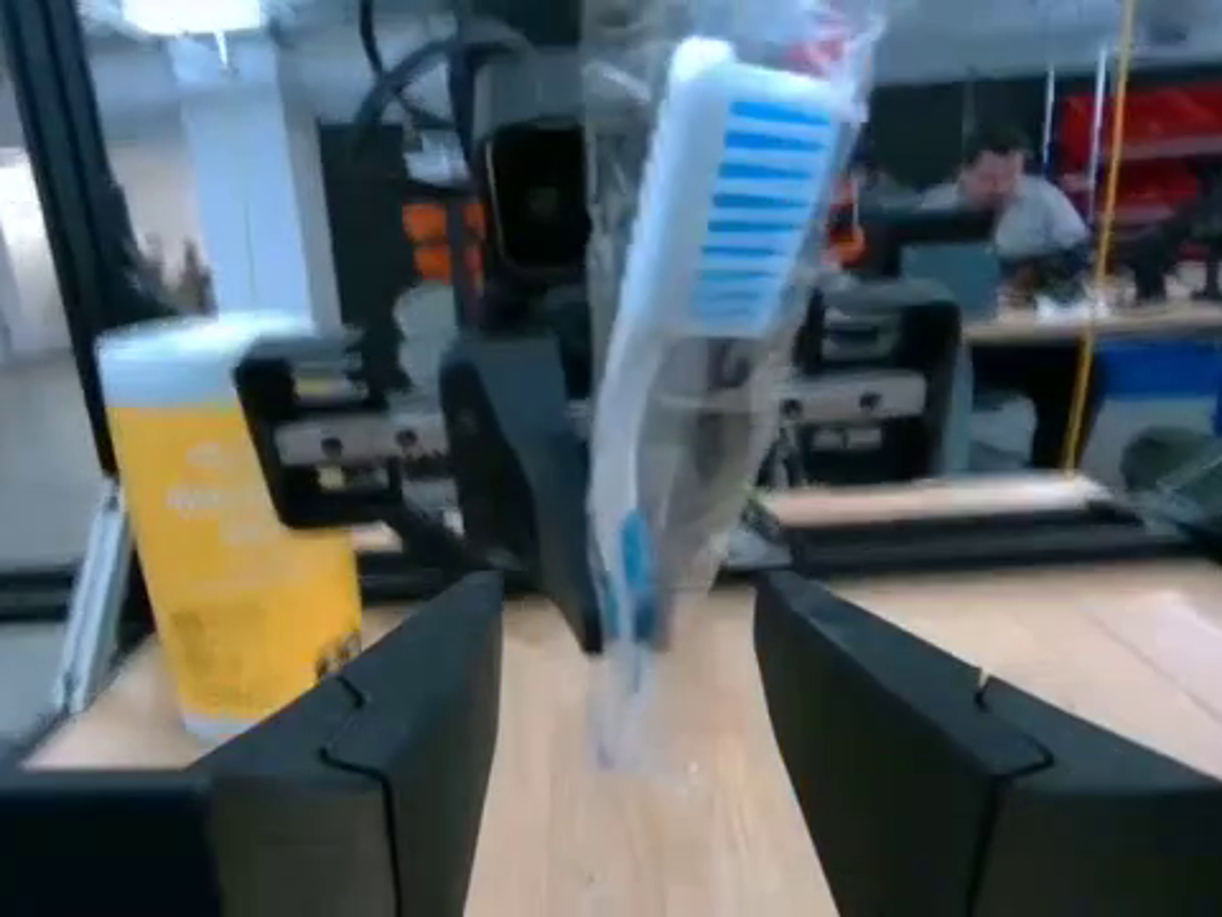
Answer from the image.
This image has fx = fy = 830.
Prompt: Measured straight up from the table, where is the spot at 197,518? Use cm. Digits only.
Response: 13.1

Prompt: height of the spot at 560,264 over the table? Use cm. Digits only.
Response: 24.6

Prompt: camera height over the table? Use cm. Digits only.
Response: 26.3

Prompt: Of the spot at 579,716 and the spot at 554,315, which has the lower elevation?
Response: spot at 579,716

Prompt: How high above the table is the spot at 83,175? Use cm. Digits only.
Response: 30.0

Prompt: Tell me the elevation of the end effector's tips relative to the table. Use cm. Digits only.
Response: 21.2

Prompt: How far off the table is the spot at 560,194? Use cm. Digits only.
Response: 26.4

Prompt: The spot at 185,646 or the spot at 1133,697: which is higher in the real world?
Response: spot at 185,646

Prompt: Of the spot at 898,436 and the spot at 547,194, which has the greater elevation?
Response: spot at 547,194

